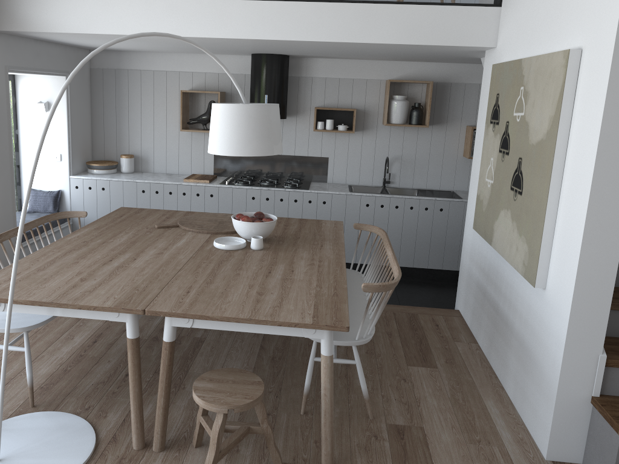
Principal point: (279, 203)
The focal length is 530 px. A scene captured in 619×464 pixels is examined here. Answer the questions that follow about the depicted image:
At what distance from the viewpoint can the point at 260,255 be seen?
3.35 metres

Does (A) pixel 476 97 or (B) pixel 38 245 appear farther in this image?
(A) pixel 476 97

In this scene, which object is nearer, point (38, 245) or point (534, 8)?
point (534, 8)

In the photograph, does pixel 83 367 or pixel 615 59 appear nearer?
pixel 615 59

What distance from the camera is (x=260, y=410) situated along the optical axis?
2.46m

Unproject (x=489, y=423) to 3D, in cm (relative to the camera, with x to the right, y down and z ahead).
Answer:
(117, 123, 297)

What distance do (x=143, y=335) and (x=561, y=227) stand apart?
2.78 metres

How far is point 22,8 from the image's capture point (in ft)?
14.0

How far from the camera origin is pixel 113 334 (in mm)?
3842

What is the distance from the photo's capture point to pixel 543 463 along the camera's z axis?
2661 mm

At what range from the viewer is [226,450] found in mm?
2333

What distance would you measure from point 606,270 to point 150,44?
13.8 ft

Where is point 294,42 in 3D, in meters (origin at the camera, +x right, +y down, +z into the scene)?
(0.12, -1.29, 4.28)

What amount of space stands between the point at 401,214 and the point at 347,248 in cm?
67

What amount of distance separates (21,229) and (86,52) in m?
4.33

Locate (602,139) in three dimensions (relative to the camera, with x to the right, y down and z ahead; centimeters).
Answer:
(143, -28, 236)

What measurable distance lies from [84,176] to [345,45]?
10.8 ft

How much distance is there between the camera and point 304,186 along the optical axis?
19.3 feet

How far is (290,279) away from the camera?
293 centimetres

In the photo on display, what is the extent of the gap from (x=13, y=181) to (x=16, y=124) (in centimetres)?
128

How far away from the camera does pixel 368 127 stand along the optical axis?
6.05 meters

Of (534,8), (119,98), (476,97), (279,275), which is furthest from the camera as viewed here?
(119,98)

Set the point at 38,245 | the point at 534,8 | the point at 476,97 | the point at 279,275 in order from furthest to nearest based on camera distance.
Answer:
the point at 476,97 → the point at 38,245 → the point at 534,8 → the point at 279,275
